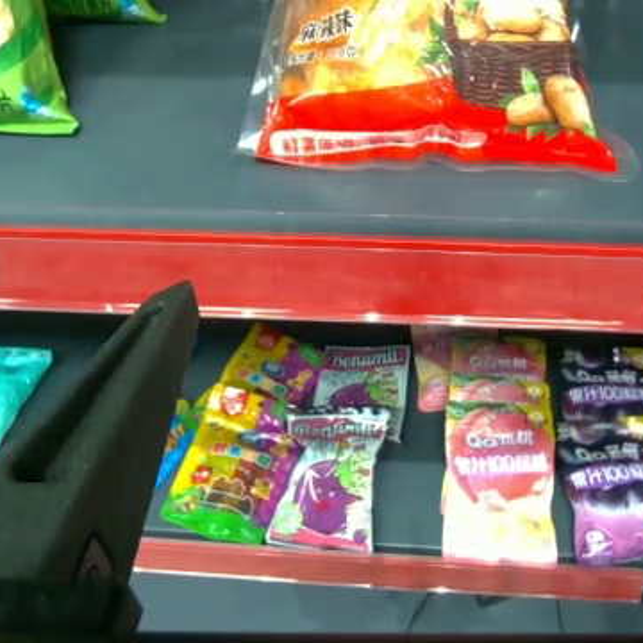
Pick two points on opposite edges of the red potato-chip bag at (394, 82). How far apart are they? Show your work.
True size ~ 16.6 cm
Endpoints: (254, 78), (588, 88)
Apparent size = sqrt((588 - 254)**2 + (88 - 78)**2) = 334 px
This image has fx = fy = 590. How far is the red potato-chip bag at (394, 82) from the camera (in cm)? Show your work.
Distance from the camera = focal length * true size / apparent size = 590 * 16.6 / 334 = 29.3 cm
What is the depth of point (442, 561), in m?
0.580
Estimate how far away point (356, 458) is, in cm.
61.0
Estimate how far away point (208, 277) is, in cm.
27.1
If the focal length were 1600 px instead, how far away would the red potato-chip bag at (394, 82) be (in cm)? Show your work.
Distance from the camera = focal length * true size / apparent size = 1600 * 16.6 / 334 = 79.5 cm
